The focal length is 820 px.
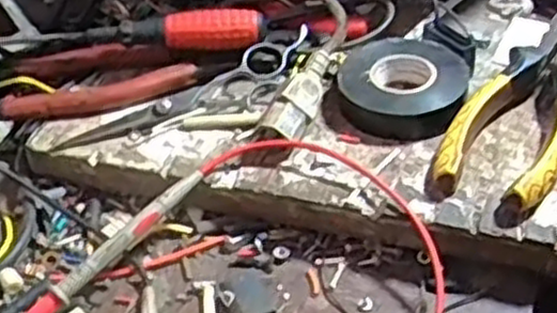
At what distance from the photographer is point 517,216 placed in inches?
15.66

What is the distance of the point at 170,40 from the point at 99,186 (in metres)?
0.10

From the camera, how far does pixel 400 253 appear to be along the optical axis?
16.64 inches

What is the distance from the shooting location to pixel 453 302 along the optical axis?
1.335ft

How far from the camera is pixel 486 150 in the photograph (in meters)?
0.44

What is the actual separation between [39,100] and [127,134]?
5.7cm

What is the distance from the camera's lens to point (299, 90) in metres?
0.45

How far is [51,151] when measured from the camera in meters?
0.47

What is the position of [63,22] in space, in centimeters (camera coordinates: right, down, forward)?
(-15.1, -9.4, 59.2)

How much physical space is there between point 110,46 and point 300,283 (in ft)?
0.64

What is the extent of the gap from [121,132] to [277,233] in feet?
0.35

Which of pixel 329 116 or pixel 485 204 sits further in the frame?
pixel 329 116

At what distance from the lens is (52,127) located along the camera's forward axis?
481 millimetres

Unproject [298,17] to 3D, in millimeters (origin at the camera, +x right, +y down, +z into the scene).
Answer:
(13, -87, 514)

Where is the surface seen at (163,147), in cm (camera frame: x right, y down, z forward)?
(-6.4, -0.5, 46.2)

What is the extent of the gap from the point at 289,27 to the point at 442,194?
0.544ft

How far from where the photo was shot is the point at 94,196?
0.47 meters

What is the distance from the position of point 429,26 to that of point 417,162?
0.11 meters

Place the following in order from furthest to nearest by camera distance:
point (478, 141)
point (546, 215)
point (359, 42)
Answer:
1. point (359, 42)
2. point (478, 141)
3. point (546, 215)

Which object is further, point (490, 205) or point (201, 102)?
point (201, 102)

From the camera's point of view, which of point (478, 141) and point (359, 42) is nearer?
point (478, 141)

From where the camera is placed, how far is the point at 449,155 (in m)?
0.41

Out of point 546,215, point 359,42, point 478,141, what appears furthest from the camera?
point 359,42
